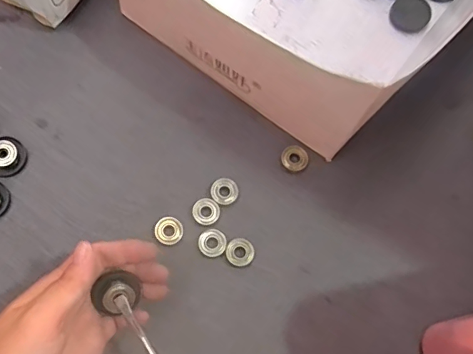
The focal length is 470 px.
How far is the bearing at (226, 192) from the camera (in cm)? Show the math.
Edges: (209, 192), (239, 192)
Physical span ≈ 2.3 cm
Apparent span = 239 - 209 = 30 px
Depth = focal length × physical span / apparent span = 470 × 2.3 / 30 = 36.0 cm
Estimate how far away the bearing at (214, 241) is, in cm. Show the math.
Edges: (212, 228), (212, 258)
Physical span ≈ 2.3 cm
Apparent span = 258 - 228 = 30 px
Depth = focal length × physical span / apparent span = 470 × 2.3 / 30 = 36.0 cm
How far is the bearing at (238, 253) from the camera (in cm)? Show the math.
Edges: (225, 253), (255, 253)
Physical span ≈ 2.3 cm
Apparent span = 255 - 225 = 30 px
Depth = focal length × physical span / apparent span = 470 × 2.3 / 30 = 36.0 cm
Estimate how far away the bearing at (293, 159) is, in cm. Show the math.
Edges: (280, 159), (309, 159)
Physical span ≈ 2.3 cm
Apparent span = 309 - 280 = 29 px
Depth = focal length × physical span / apparent span = 470 × 2.3 / 29 = 37.3 cm
